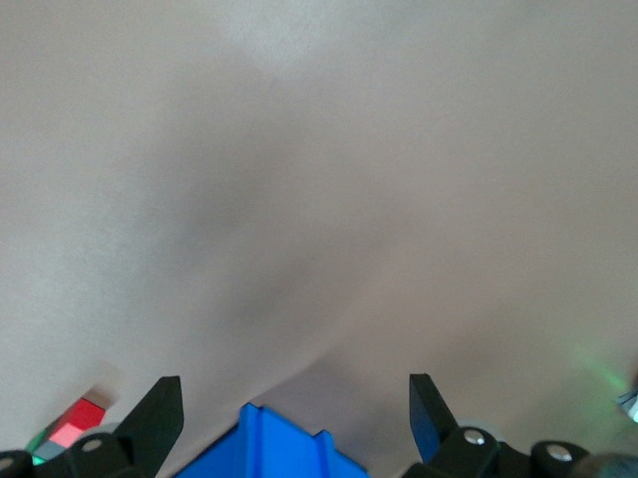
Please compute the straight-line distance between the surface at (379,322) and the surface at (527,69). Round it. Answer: 12 in.
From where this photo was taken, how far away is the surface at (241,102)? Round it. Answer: 13 in.
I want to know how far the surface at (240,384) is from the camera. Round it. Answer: 19 in.
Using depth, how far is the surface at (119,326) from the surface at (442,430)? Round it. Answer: 16 in.
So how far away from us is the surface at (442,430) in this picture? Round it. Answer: 4 in.
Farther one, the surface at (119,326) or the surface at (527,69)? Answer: The surface at (119,326).
